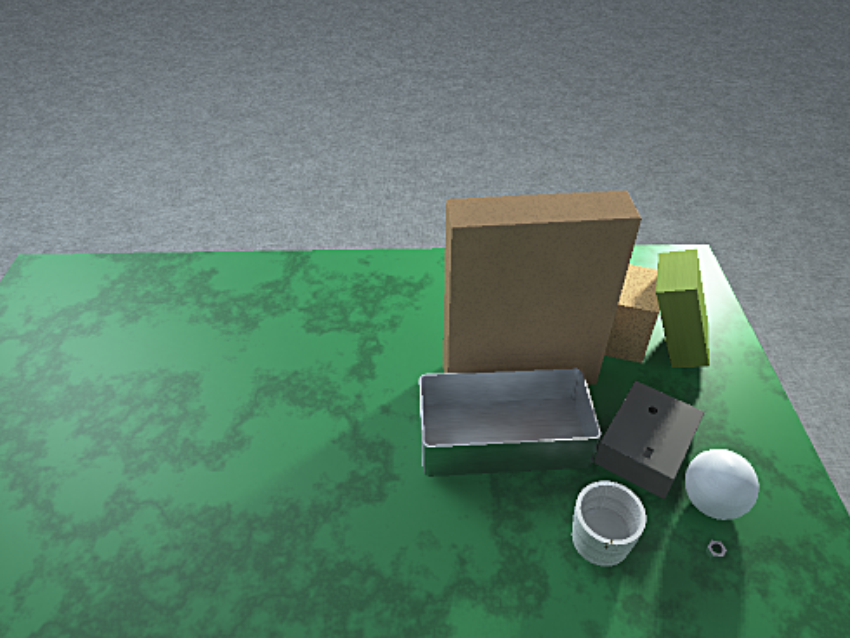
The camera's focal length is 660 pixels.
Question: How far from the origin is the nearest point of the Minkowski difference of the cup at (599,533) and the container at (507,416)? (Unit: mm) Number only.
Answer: 39

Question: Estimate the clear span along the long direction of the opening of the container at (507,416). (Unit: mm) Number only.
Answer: 149

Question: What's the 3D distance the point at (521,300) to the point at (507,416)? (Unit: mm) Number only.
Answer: 126

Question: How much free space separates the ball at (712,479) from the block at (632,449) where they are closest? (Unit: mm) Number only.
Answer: 6

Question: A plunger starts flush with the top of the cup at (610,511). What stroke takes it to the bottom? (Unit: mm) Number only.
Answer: 35

